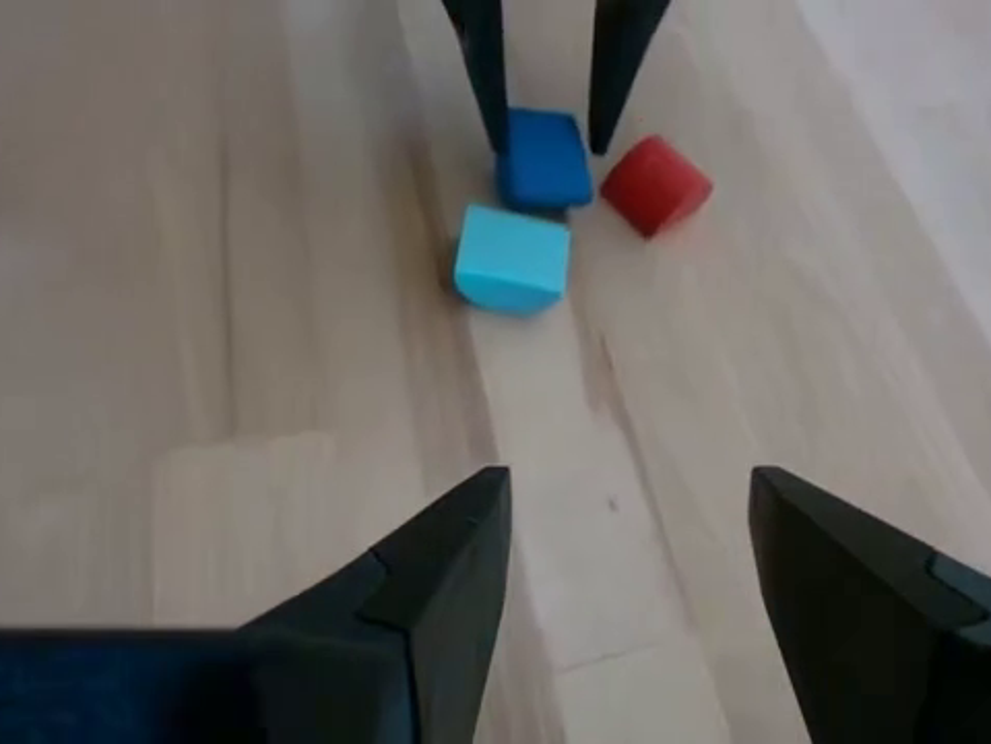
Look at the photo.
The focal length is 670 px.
Operator: To get the red block at (657, 187) more centred, should the arm rotate the camera a bit right?
Robot: yes
Operator: Which vertical edge of the picture, left or right, is nearest to the red block at (657, 187)?
Robot: right
